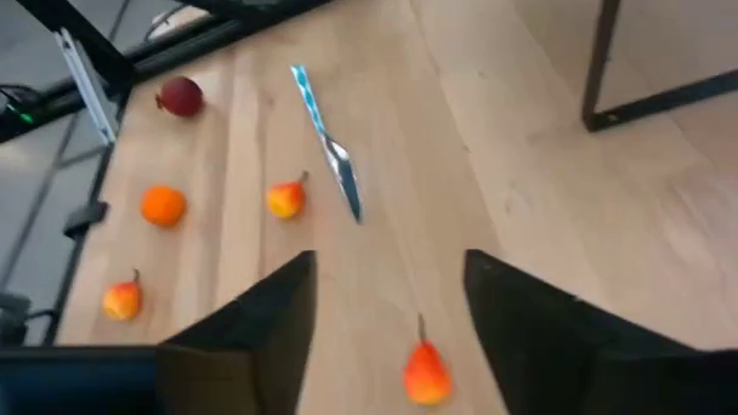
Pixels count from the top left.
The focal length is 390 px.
The small orange fruit at column 425, row 369 is positioned to the gripper's right.
The axial distance from the jaws to the small orange fruit at column 425, row 369 is 8.3 cm.
